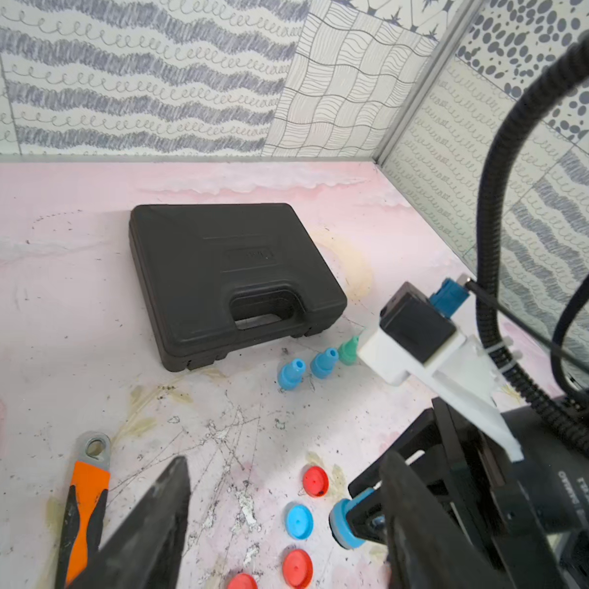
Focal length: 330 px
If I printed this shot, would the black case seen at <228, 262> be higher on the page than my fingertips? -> yes
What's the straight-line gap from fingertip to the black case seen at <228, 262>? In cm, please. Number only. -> 30.7
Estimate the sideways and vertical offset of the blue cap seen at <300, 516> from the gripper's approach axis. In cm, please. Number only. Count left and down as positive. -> (-1.4, 23.9)
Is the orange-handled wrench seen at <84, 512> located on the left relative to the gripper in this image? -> yes
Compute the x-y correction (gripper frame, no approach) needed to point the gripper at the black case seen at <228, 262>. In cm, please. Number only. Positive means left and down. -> (6.6, 6.3)
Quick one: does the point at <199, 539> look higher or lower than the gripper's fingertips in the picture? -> lower
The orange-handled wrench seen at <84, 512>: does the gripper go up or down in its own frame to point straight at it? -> down
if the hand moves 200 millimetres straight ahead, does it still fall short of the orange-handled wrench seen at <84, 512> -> no
